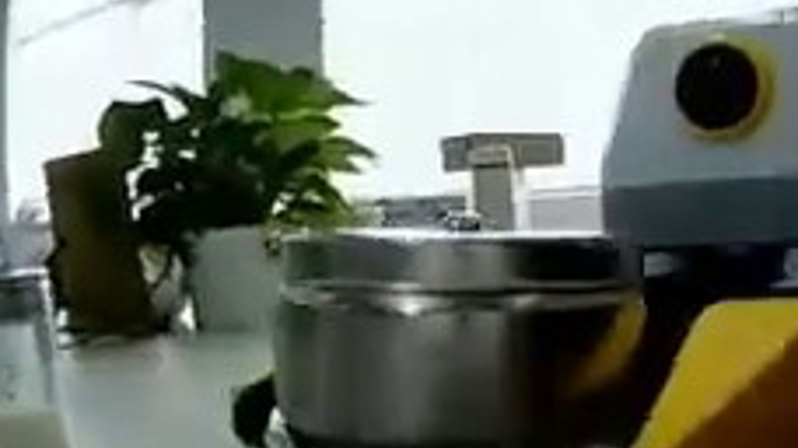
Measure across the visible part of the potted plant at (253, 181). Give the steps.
Real size ≈ 31.1 cm
Edges: (138, 228), (356, 140)
Size in pixels = √((356 - 138)² + (228 - 140)²) = 235 px
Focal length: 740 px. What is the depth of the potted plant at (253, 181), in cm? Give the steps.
Depth = focal length · real size / size in pixels = 740 · 31.1 / 235 = 97.9 cm
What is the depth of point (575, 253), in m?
0.079
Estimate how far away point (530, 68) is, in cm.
243.6
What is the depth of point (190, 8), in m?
3.024
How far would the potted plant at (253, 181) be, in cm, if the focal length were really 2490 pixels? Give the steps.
Depth = focal length · real size / size in pixels = 2490 · 31.1 / 235 = 329.5 cm
